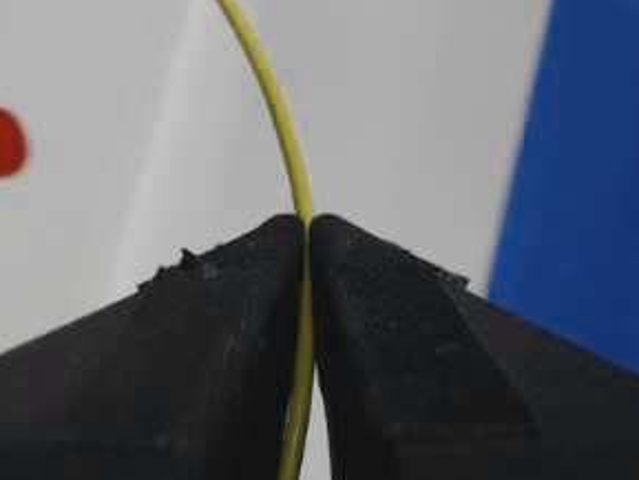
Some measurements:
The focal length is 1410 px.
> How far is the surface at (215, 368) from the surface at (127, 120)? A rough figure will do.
Roughly 21 cm.
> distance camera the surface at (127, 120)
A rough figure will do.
Roughly 29 cm.
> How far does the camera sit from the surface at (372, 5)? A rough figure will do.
Roughly 32 cm.
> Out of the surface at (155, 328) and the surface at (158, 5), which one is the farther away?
The surface at (158, 5).
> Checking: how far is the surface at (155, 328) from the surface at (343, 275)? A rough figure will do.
Roughly 3 cm.
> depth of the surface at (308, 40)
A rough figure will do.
Roughly 32 cm.
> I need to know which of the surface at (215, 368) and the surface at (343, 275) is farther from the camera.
The surface at (343, 275).
